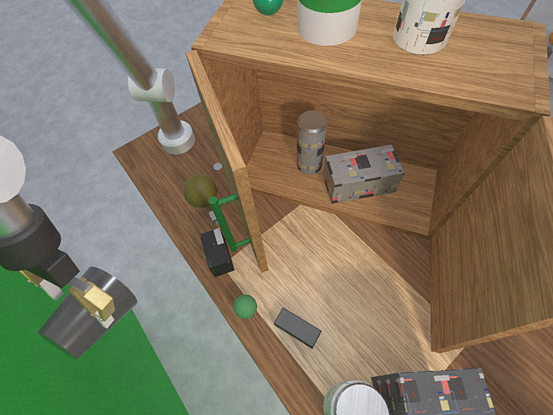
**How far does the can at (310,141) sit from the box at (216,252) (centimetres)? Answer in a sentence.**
distance from the box at (216,252) to the can at (310,141) is roughly 25.7 centimetres

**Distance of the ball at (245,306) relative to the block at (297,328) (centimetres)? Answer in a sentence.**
The distance from the block at (297,328) to the ball at (245,306) is 9.2 centimetres.

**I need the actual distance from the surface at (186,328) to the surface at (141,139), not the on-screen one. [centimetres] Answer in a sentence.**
A string stretched from the surface at (186,328) to the surface at (141,139) would measure 84.9 centimetres.

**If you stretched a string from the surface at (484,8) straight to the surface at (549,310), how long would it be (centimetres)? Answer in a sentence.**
In the real scene, the surface at (484,8) and the surface at (549,310) are separated by 269.8 centimetres, point to point.

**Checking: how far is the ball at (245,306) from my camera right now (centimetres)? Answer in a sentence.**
The ball at (245,306) appears at a camera distance of 53.6 centimetres.

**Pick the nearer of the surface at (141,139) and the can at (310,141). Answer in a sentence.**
When the surface at (141,139) and the can at (310,141) are compared by distance to the camera, the closer is the can at (310,141).

